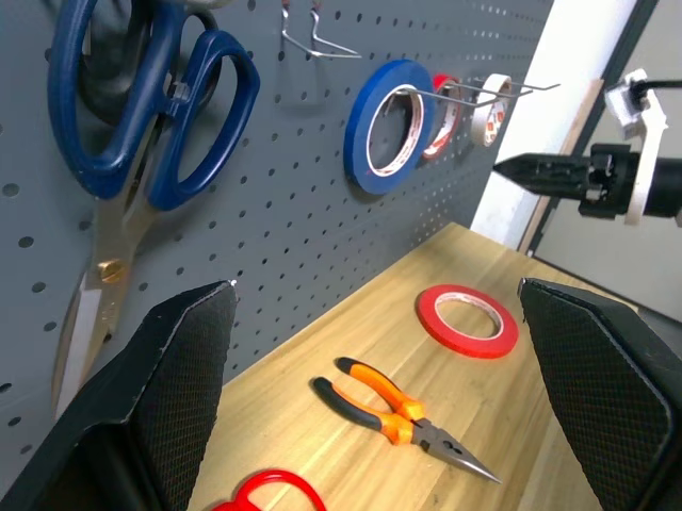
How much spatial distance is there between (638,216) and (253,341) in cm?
33.8

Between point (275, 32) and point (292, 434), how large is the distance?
0.277m

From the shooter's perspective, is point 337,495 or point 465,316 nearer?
point 337,495

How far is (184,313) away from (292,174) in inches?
9.71

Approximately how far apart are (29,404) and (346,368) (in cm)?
23.2

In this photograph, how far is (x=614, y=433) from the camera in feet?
0.224

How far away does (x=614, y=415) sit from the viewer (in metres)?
0.068

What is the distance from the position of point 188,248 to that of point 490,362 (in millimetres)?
313

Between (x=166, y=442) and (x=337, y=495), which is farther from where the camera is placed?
(x=337, y=495)

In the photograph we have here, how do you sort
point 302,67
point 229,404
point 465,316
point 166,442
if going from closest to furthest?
point 166,442 → point 302,67 → point 229,404 → point 465,316

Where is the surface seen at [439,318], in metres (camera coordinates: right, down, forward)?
(0.107, 0.067, 0.449)

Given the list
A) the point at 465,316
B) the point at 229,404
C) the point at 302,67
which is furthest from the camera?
the point at 465,316

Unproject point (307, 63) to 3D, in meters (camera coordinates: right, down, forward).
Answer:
(-0.021, -0.125, 0.268)

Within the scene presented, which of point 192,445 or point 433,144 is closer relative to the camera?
point 192,445

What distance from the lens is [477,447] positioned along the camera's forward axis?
333 millimetres

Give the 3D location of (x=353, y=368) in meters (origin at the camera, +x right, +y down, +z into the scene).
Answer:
(0.012, 0.100, 0.374)

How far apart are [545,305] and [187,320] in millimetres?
75

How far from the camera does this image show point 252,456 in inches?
11.84

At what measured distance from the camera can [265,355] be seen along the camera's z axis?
37.6 centimetres

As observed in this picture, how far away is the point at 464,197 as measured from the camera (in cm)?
67.7

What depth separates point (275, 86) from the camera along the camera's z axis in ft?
0.836

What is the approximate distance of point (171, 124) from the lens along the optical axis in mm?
159

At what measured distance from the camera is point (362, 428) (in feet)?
1.097
